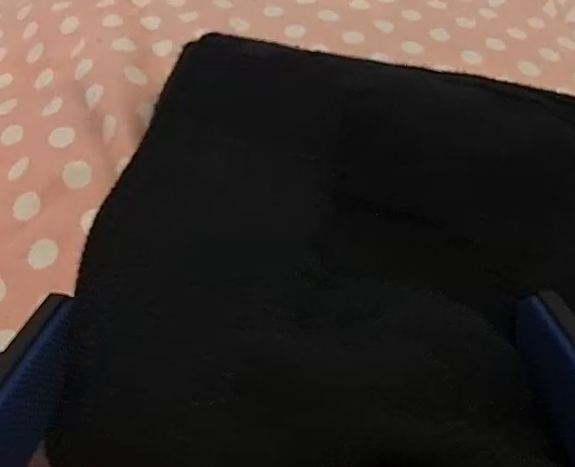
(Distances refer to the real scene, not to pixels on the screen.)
Q1. Measure the straight-line distance from the spot at pixel (4, 370) to the spot at pixel (216, 242). Tell me briefly.
A1. Approximately 5.1 centimeters.

Q2. Depth order question: does the spot at pixel (4, 370) come after the spot at pixel (222, 219) going away from the camera? Answer yes or no.
A2. no

Q3. How far away does the spot at pixel (26, 433) sit from the point where this was shot? Tell me briefly.
A3. The camera is 8.0 centimeters from the spot at pixel (26, 433).

Q4. Range to the spot at pixel (366, 349)? Tell me briefly.
A4. Roughly 9.4 centimeters.

Q5. Is the spot at pixel (574, 79) set back farther from the camera than the spot at pixel (216, 242)? Answer yes or no.
A5. yes

